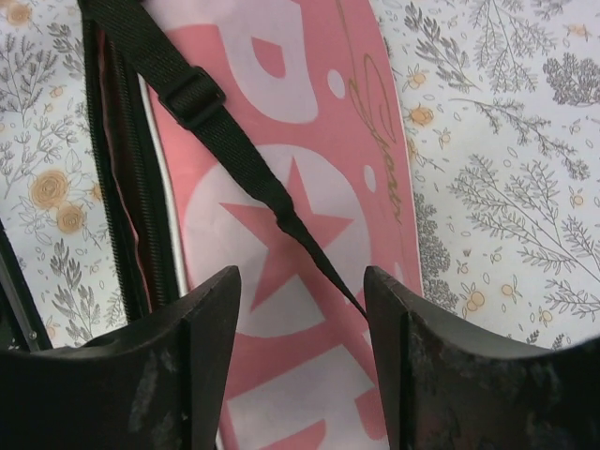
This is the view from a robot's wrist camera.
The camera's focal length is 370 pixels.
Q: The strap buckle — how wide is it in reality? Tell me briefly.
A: Probably around 2.3 centimeters.
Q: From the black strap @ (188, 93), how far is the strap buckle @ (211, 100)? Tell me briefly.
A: Around 1.0 centimeters, point to point.
